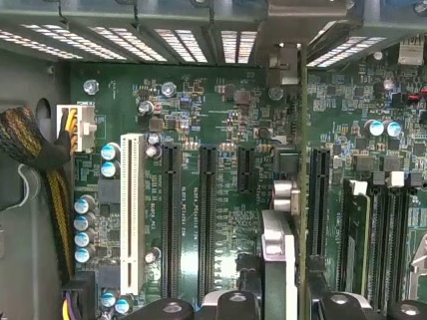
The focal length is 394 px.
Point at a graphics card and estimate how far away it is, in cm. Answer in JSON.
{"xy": [276, 280], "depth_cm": 13.0}
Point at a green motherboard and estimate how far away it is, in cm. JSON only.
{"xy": [234, 118], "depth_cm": 21.9}
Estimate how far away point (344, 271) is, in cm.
22.2
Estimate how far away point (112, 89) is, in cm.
21.4
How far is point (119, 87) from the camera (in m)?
0.214
